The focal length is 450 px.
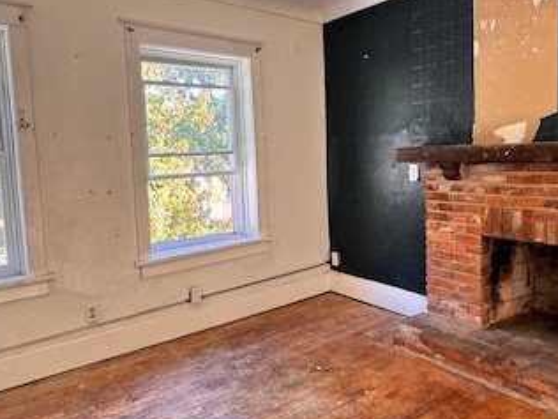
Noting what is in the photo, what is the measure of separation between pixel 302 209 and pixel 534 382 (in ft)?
7.55

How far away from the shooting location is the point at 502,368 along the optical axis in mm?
2332

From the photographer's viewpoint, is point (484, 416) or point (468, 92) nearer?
point (484, 416)

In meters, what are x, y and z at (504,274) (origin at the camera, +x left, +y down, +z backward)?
(-1.53, 0.43, -2.93)

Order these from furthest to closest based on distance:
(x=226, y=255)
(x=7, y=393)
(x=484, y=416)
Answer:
(x=226, y=255) → (x=7, y=393) → (x=484, y=416)

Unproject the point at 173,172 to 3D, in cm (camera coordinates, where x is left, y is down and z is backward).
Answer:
(76, -29, -343)

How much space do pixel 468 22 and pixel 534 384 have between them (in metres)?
2.20

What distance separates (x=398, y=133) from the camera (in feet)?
11.2

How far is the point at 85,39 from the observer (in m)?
2.89

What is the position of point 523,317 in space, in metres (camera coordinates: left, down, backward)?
(-1.68, 0.72, -2.95)

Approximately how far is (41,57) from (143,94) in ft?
2.07

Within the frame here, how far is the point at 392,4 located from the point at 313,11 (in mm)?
833

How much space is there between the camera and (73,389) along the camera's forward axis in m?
2.77

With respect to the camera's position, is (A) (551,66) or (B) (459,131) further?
(B) (459,131)

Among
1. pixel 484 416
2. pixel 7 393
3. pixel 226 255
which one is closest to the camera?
pixel 484 416

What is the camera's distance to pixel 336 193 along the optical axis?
13.5ft

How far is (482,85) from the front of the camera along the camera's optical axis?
9.11 feet

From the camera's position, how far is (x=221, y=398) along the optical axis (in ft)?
8.31

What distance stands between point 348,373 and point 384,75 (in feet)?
7.30

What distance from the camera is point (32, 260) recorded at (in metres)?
2.85

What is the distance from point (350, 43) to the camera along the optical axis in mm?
3728

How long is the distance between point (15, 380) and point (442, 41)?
136 inches

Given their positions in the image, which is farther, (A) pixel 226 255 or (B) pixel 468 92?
(A) pixel 226 255
